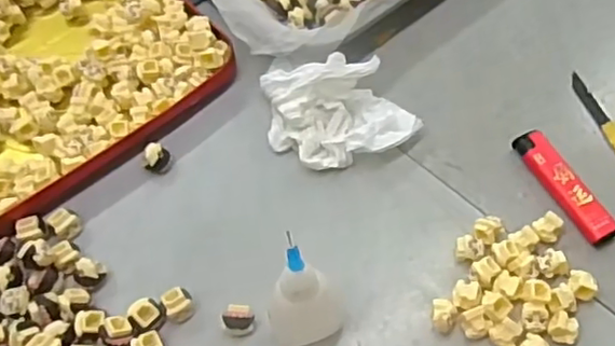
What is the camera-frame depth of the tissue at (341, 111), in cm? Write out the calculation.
Edges: (269, 125), (422, 125)
True size across the view ≈ 9.3 cm
Apparent size = 422 - 269 = 153 px
Focal length ≈ 660 px
Depth = focal length * true size / apparent size = 660 * 9.3 / 153 = 40.1 cm
